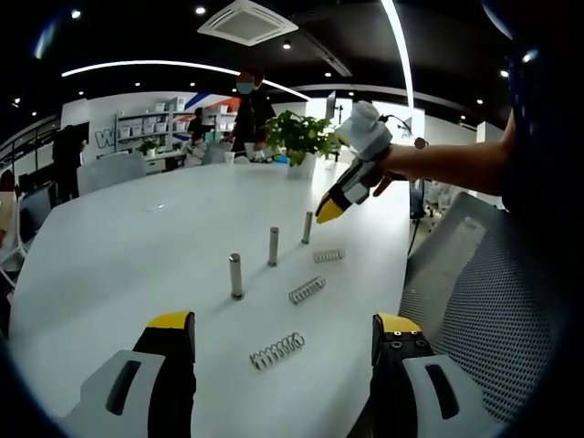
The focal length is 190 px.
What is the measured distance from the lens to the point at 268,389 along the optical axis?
11.8 centimetres

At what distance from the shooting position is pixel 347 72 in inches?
117.55

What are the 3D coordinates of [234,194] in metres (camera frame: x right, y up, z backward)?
(-0.173, 0.103, -0.600)

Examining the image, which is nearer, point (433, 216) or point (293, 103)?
point (433, 216)

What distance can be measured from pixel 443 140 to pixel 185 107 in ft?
19.769

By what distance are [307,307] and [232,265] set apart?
10.0cm

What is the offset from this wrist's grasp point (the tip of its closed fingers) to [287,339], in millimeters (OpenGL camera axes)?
(-4, -54, -53)

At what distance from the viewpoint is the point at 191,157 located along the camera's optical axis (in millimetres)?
2308

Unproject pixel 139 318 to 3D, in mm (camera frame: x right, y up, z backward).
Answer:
(-170, -104, -152)

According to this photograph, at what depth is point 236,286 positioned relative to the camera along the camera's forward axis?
204 millimetres

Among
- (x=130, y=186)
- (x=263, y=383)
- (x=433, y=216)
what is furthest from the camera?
(x=433, y=216)

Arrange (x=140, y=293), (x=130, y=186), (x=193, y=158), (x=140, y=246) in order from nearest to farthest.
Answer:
(x=140, y=293) < (x=140, y=246) < (x=130, y=186) < (x=193, y=158)

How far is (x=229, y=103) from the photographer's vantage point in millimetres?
4167

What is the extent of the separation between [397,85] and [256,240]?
479.4 centimetres

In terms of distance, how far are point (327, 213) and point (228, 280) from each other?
18.1cm

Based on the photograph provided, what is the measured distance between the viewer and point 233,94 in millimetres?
4047

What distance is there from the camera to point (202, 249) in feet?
0.978

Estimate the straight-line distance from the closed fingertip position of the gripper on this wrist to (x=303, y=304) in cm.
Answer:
10.7

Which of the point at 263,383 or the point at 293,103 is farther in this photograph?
the point at 293,103

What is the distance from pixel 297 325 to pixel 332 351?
48mm

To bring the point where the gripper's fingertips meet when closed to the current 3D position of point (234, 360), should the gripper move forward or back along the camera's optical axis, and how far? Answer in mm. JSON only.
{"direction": "forward", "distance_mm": 24}

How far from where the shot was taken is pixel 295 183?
2.604ft

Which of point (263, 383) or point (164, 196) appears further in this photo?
point (164, 196)

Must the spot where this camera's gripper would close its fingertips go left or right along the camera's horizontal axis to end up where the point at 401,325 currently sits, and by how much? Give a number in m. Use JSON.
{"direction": "right", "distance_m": 0.059}

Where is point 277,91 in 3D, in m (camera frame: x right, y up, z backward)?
(-0.323, 4.014, -4.723)

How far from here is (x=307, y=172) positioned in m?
0.894

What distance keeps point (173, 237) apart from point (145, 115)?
4463mm
